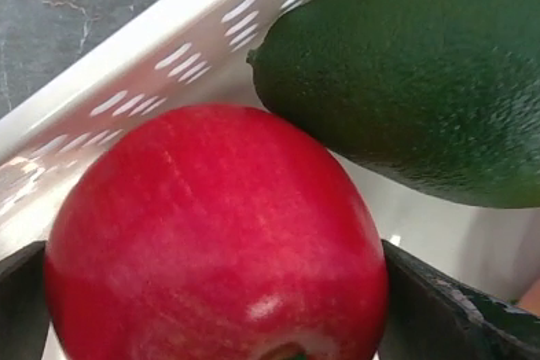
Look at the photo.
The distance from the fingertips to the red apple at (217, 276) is 54mm.
